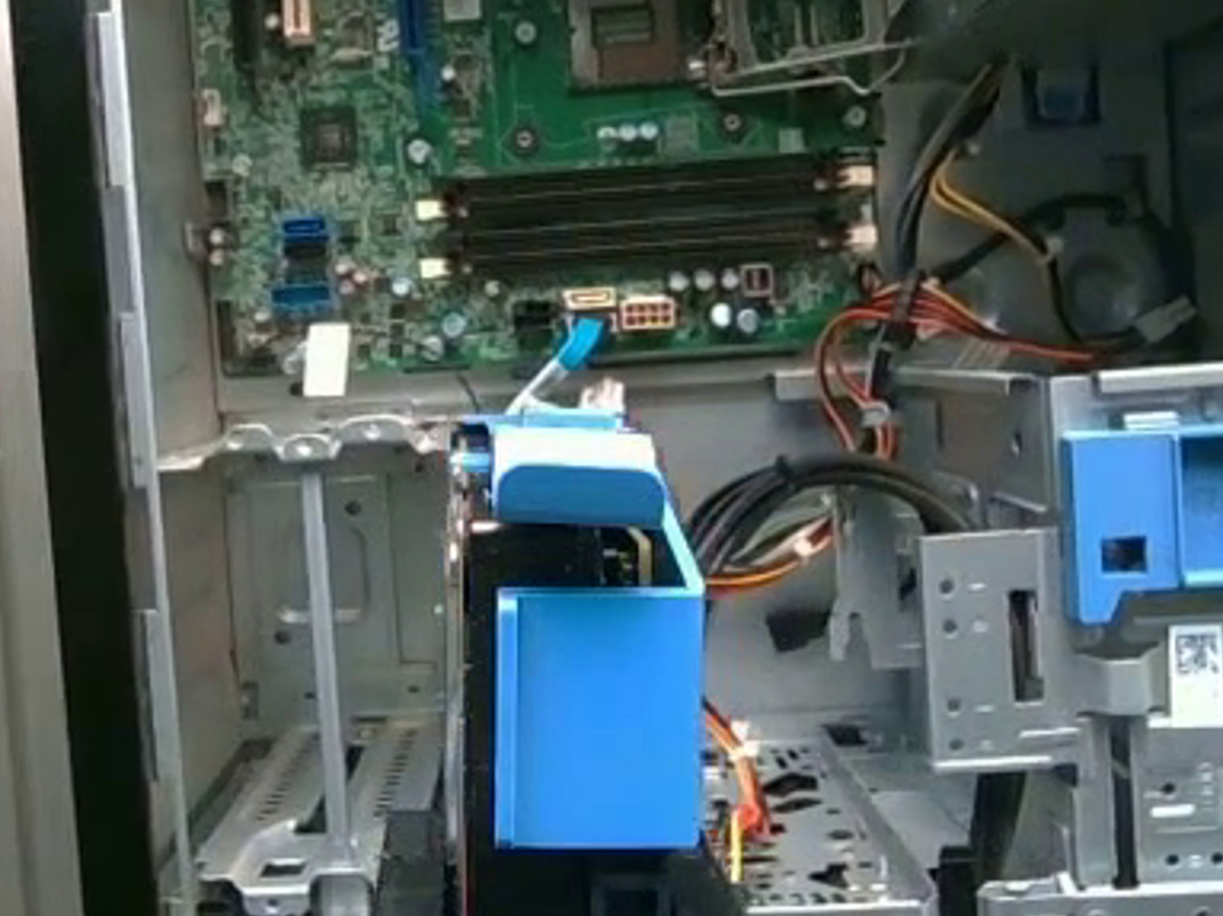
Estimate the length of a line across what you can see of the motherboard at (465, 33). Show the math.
Physical span ≈ 24.9 cm
Endpoints: (196, 46), (894, 14)
Apparent span = sqrt((894 - 196)^2 + (46 - 14)^2) = 699 px
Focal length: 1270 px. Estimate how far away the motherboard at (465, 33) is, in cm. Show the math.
Distance from the camera = focal length * physical span / apparent span = 1270 * 24.9 / 699 = 45.2 cm
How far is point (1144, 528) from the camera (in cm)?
30.1
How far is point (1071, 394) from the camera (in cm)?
31.0
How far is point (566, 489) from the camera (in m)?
0.120
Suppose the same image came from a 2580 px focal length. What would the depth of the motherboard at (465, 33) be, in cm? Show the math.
Distance from the camera = focal length * physical span / apparent span = 2580 * 24.9 / 699 = 91.9 cm
